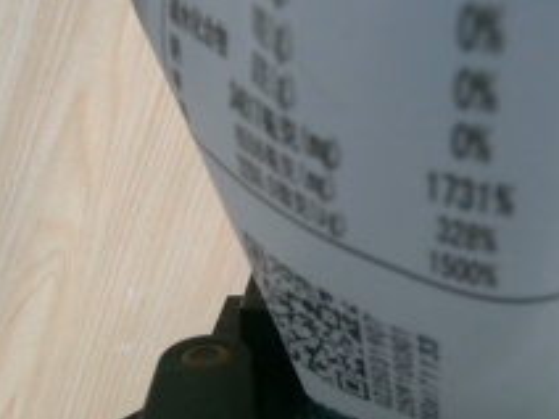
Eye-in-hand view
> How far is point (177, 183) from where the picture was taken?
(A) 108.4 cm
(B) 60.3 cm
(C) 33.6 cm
(C) 33.6 cm
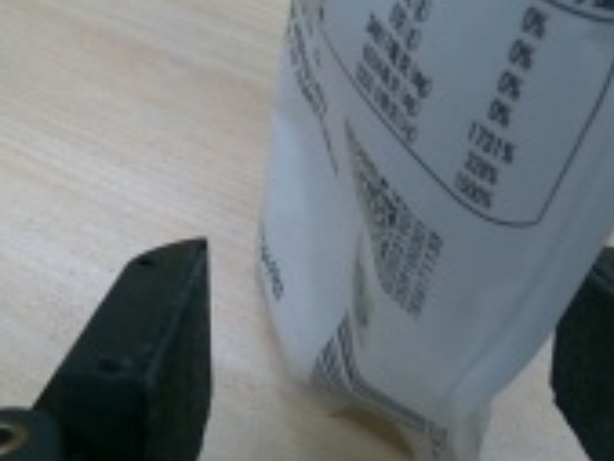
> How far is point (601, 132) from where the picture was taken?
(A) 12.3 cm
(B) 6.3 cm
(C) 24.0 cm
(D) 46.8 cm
(B) 6.3 cm
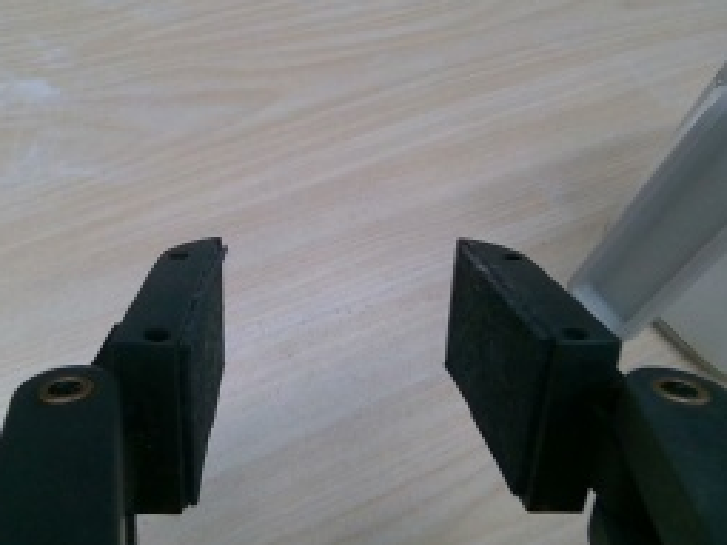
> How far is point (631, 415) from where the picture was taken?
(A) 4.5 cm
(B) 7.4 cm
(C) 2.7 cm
(B) 7.4 cm
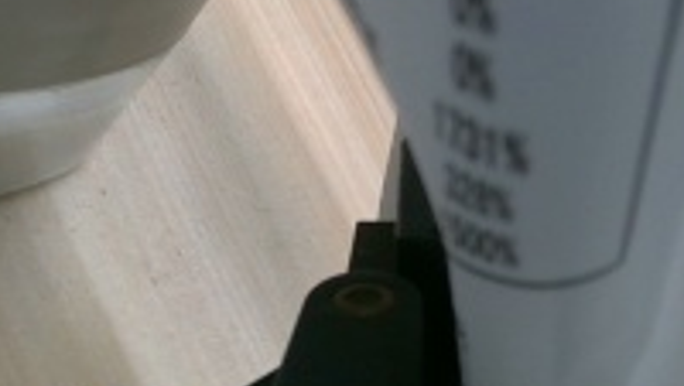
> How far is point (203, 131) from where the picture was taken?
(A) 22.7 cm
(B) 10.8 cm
(A) 22.7 cm
